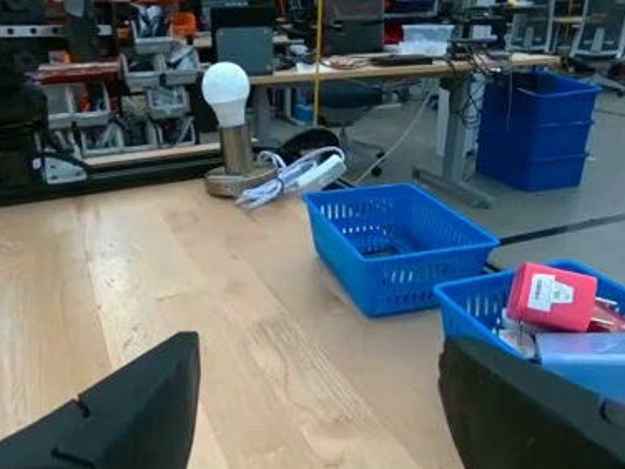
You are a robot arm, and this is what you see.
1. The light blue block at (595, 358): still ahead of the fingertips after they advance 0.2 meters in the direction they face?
Nope
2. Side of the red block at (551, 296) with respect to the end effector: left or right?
Right, judging by the image.
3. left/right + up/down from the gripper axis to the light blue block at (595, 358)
It's 153 millimeters right and 82 millimeters down in the gripper's frame.
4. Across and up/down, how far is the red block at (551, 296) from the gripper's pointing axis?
The in-plane displacement from the gripper axis to the red block at (551, 296) amounts to 151 millimeters right and 69 millimeters down.
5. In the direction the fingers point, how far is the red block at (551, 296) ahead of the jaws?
The red block at (551, 296): 180 millimeters.
